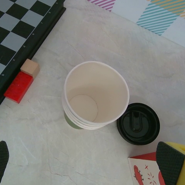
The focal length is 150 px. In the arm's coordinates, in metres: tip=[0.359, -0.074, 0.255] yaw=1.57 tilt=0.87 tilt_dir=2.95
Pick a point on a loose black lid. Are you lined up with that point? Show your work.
Loose black lid: at (138, 124)
Where the gripper would land, going straight down: (57, 154)
Gap right in the picture ~ 0.176 m
Gap up in the picture ~ 0.062 m
Picture right, in the arm's axes = (cos(yaw), sin(yaw)) = (cos(1.57), sin(1.57)) = (0.001, 1.000)
Picture up, in the arm's axes = (-sin(yaw), cos(yaw)) = (-1.000, 0.001)
Move = gap right * picture right + gap up * picture up = 0.176 * (0.001, 1.000) + 0.062 * (-1.000, 0.001) = (-0.062, 0.176) m
Goal = tip + move = (0.359, -0.074) + (-0.062, 0.176) = (0.297, 0.102) m
Length of the move = sqrt((-0.062)**2 + 0.176**2) = 0.187 m
Lined up (within 0.02 m)? 0.187 >= 0.02, so no
